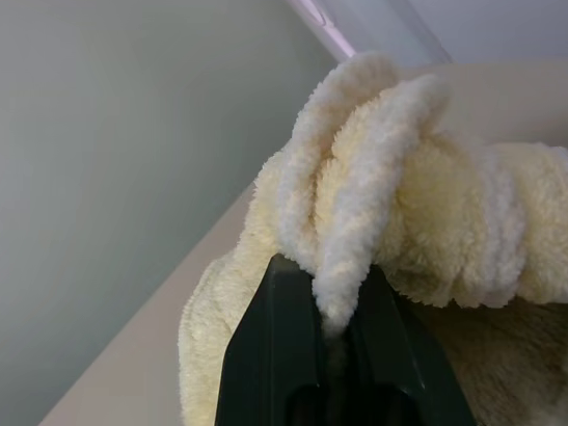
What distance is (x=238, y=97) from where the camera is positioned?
2.680 feet

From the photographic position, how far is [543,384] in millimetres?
92

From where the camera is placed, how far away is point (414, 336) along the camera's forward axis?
2.50 inches

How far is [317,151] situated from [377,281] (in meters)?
0.03

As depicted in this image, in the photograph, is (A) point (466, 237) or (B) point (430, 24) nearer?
(A) point (466, 237)

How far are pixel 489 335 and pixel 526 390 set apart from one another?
0.01 metres

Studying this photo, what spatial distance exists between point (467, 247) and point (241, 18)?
809 millimetres

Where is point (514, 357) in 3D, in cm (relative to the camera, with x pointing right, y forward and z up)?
(5.3, 9.5, -3.3)

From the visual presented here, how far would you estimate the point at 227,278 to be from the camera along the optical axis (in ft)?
0.35

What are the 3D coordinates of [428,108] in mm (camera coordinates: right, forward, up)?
(26, 73, 19)

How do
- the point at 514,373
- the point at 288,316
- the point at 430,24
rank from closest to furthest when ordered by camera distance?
the point at 288,316
the point at 514,373
the point at 430,24

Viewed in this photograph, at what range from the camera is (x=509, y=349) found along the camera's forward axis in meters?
0.10

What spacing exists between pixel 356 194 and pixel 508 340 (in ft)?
0.20

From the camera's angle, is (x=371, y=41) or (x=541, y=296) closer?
(x=541, y=296)

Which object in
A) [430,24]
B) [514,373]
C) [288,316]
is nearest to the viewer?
[288,316]

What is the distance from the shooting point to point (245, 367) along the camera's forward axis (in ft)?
0.20

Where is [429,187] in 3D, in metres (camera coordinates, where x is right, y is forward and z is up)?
(0.027, 0.077, 0.005)

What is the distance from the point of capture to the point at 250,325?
0.217 feet

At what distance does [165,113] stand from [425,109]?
772mm

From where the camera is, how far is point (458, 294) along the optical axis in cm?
7.9

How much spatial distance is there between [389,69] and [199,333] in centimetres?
8.1

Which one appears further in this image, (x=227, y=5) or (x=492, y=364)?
(x=227, y=5)

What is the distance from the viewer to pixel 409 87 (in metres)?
0.08
